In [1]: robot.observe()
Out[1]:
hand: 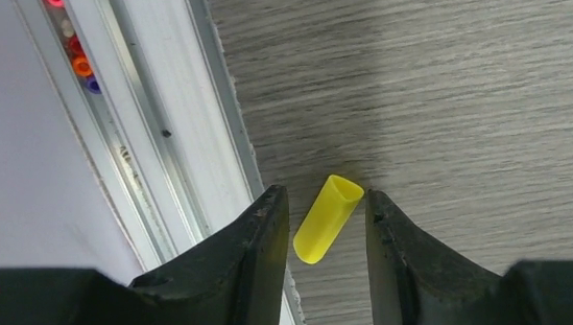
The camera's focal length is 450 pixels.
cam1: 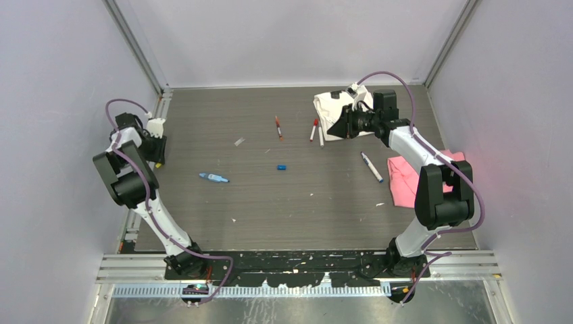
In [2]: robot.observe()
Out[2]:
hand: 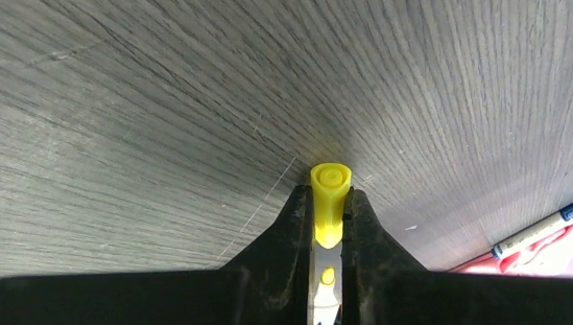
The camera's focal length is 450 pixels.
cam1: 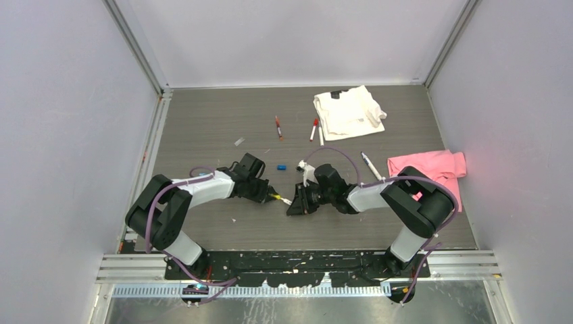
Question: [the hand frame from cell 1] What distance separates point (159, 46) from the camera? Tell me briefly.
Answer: Approximately 143 mm.

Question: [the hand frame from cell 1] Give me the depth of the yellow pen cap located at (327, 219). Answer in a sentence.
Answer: The camera is 154 mm from the yellow pen cap located at (327, 219).

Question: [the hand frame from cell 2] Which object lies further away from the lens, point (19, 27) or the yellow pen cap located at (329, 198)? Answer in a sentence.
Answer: The yellow pen cap located at (329, 198) sits farther back.

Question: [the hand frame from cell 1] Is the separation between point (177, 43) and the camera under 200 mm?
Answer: yep

